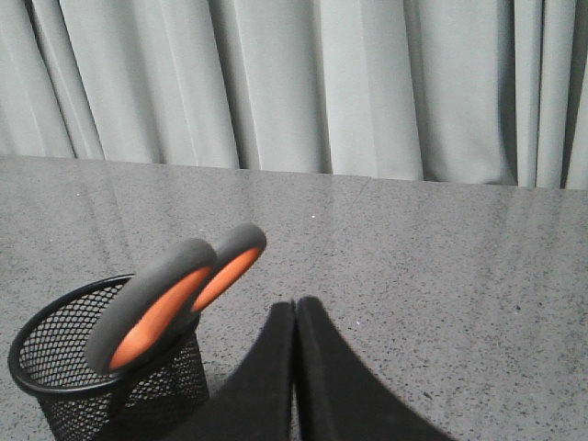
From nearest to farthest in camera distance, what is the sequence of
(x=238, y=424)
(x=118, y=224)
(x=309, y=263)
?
(x=238, y=424) < (x=309, y=263) < (x=118, y=224)

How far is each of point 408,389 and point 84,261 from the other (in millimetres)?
357

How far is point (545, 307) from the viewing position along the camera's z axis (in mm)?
353

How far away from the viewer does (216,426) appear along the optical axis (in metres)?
0.063

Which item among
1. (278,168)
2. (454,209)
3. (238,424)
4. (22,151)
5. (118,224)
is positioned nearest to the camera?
(238,424)

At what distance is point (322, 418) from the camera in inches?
2.54

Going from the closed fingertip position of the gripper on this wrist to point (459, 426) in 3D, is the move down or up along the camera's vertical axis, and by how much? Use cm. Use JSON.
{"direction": "down", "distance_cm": 9.3}

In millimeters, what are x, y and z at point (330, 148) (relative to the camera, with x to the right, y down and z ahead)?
(49, -93, 668)

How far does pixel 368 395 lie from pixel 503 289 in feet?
1.138

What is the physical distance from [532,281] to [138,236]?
0.409 metres

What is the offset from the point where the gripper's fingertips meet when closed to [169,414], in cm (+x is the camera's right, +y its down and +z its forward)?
(-6.1, 6.5, 9.8)

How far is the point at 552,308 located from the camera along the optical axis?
0.351 m

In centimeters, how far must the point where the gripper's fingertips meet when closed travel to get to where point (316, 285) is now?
29.0

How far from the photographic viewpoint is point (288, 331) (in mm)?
93

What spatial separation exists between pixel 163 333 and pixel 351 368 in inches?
4.93

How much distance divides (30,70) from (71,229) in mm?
379

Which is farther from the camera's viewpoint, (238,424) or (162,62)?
(162,62)

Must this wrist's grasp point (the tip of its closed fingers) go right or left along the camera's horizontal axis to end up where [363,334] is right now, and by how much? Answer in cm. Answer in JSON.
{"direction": "right", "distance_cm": 4.9}

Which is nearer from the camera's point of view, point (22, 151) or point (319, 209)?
point (319, 209)

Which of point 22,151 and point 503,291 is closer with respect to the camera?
point 503,291

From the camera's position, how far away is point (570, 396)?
0.276m

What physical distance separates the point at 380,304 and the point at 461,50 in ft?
1.196

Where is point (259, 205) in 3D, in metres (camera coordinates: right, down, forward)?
(-0.049, -0.007, 0.579)

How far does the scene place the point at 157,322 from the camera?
0.168 metres

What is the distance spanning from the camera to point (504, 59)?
0.551 m

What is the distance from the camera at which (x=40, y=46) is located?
0.756m

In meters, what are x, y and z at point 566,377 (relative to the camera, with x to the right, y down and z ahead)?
(0.172, 0.106, 0.290)
